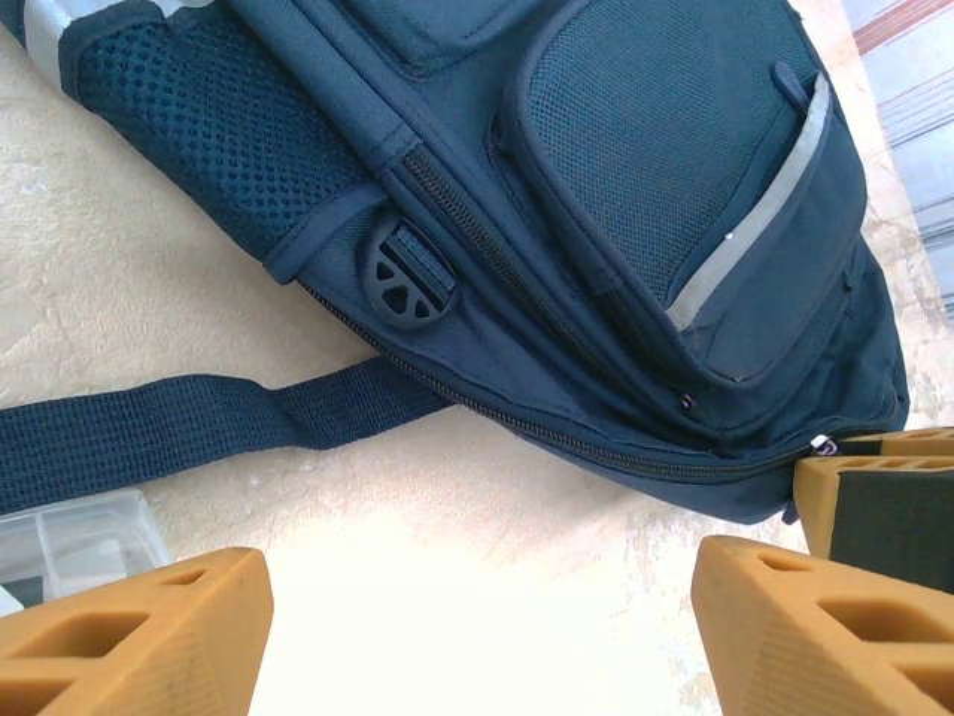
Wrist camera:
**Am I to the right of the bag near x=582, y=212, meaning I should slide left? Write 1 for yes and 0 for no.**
0

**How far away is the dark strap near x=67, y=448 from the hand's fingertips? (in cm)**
10.7

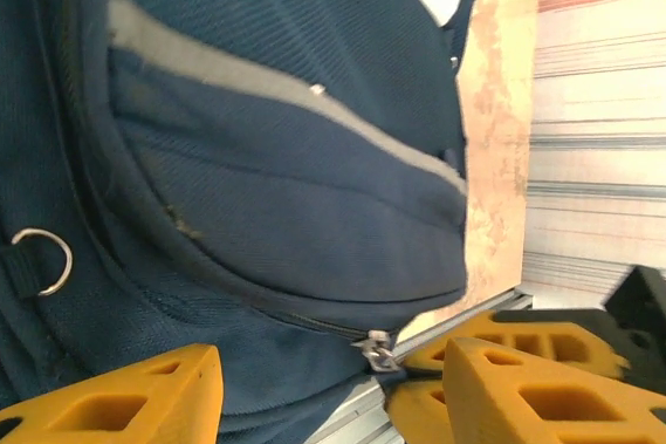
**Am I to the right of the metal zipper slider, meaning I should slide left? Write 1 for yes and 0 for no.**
0

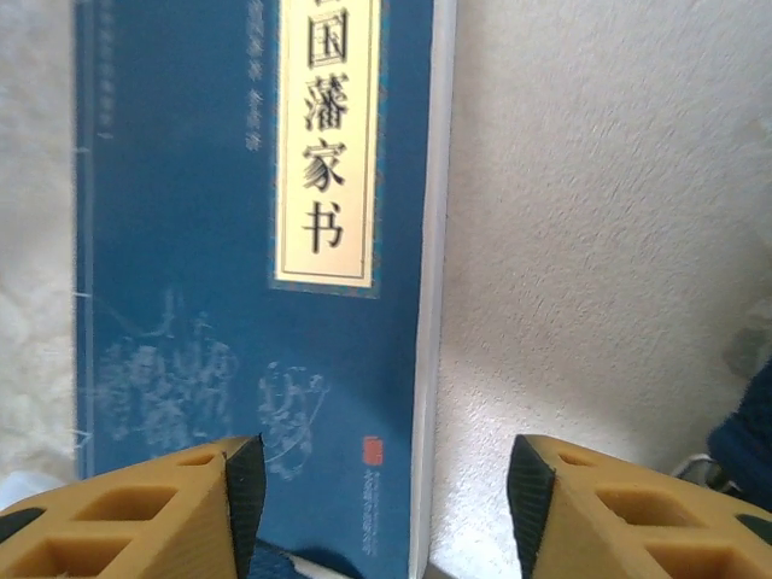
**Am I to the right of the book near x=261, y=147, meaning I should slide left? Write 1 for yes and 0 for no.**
1

